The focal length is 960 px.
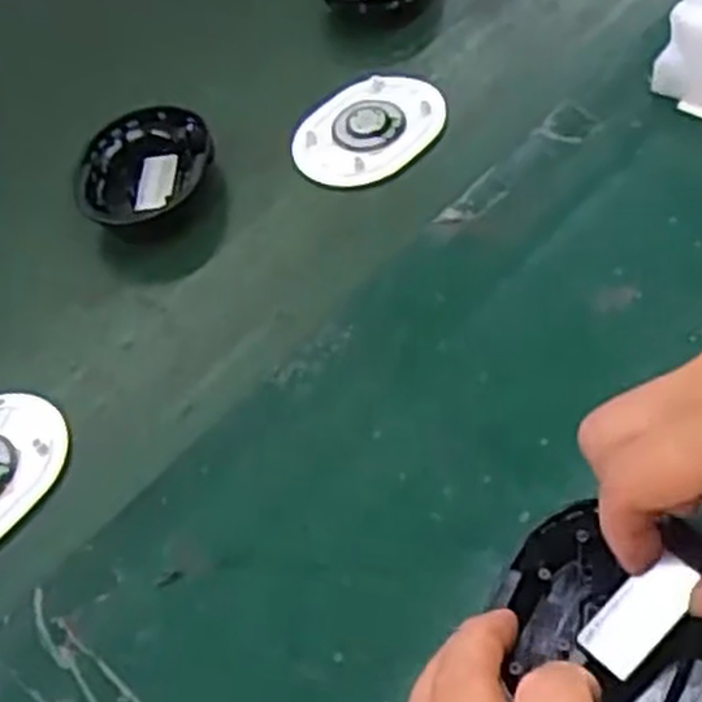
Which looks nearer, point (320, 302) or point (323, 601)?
point (323, 601)

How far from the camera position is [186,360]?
0.452 metres

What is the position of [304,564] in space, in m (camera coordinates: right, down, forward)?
(-0.018, 0.084, 0.376)

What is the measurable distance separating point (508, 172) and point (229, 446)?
0.196m

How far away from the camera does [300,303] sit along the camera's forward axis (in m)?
0.456

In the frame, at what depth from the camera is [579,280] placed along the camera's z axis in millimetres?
442

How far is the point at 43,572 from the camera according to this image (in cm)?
39.1

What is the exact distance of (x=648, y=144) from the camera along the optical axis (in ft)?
1.598

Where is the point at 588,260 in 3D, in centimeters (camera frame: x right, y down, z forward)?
(10.9, -4.2, 44.7)

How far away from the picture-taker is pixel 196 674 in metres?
0.356

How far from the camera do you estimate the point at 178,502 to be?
40.3 centimetres

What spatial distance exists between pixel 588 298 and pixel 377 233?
0.354 ft

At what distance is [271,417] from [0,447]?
12.6cm

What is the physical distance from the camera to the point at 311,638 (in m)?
0.357

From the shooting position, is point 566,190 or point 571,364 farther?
point 566,190

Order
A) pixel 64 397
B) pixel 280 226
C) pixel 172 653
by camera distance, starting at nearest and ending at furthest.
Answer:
1. pixel 172 653
2. pixel 64 397
3. pixel 280 226

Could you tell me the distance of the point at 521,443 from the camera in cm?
39.4

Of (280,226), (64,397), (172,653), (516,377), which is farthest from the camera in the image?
(280,226)

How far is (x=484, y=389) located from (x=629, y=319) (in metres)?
0.074

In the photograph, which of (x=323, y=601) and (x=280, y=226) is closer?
(x=323, y=601)

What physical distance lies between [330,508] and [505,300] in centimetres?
12.5

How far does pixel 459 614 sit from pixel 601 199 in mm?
221

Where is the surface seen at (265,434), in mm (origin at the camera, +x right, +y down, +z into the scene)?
(-37, 36, 416)
